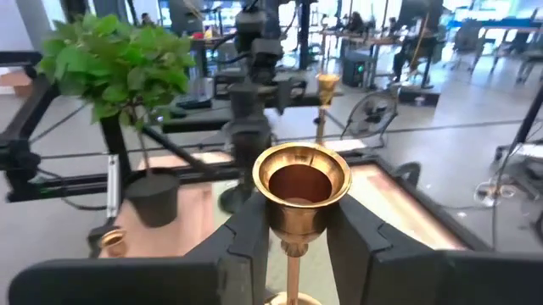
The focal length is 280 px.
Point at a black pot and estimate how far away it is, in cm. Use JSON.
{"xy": [149, 190], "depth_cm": 57.2}
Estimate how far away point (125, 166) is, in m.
0.697
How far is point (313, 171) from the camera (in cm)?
11.0
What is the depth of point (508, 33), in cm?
472.3
